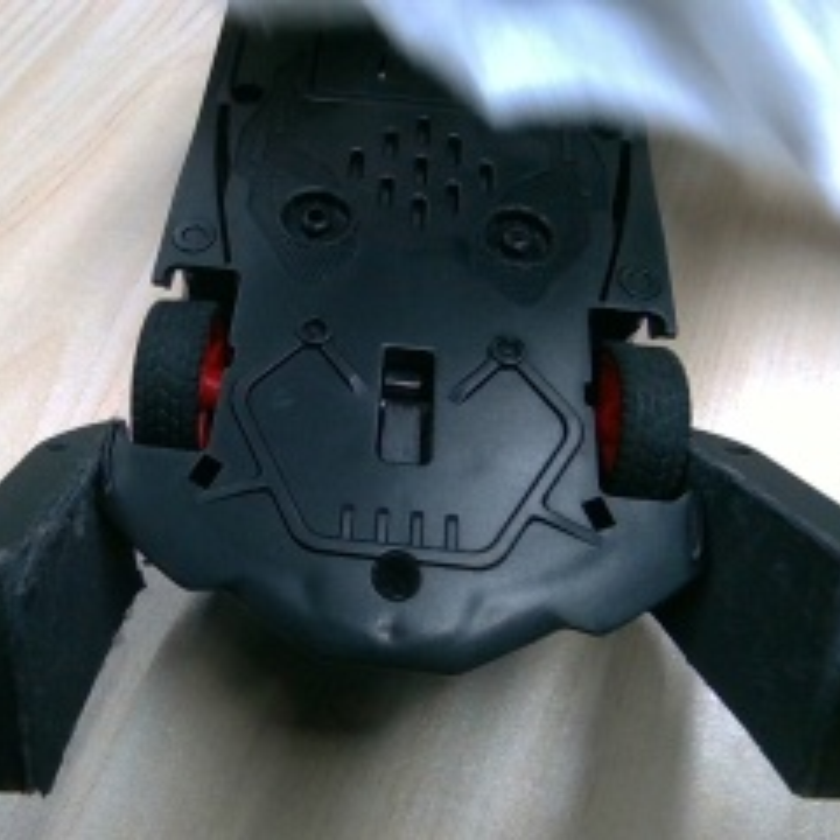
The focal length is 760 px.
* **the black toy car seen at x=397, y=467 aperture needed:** 6 cm
